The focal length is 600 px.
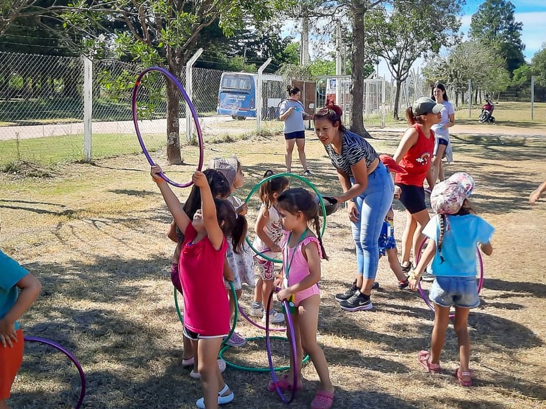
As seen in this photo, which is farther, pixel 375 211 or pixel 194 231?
pixel 375 211

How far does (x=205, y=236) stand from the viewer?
3.33 meters

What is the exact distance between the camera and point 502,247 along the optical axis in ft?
24.5

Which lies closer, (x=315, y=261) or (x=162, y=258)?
(x=315, y=261)

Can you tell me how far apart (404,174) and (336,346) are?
2.14 meters

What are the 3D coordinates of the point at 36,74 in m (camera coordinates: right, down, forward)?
(-6.64, -3.65, 16.80)

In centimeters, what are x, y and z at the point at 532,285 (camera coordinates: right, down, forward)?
(263, 82, 607)

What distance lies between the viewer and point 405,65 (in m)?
39.3

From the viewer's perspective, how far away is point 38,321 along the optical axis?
16.2 ft

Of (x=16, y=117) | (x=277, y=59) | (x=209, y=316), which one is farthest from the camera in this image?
(x=277, y=59)

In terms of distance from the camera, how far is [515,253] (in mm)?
7191

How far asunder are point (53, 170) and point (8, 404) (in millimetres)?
8966

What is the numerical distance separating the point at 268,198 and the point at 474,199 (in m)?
6.97

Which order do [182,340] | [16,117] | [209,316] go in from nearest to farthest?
[209,316], [182,340], [16,117]

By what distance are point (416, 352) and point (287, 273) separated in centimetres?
146

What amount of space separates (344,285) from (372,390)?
7.03 ft

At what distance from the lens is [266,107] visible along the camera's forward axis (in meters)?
25.2

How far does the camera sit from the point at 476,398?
3.81 meters

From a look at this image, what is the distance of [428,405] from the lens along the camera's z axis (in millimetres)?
3727

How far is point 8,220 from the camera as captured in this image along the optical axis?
8203 millimetres

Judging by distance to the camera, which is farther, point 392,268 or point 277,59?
point 277,59

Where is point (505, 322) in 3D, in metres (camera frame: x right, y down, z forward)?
(1.99, 1.01, 5.12)

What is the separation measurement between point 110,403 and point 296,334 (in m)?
1.24
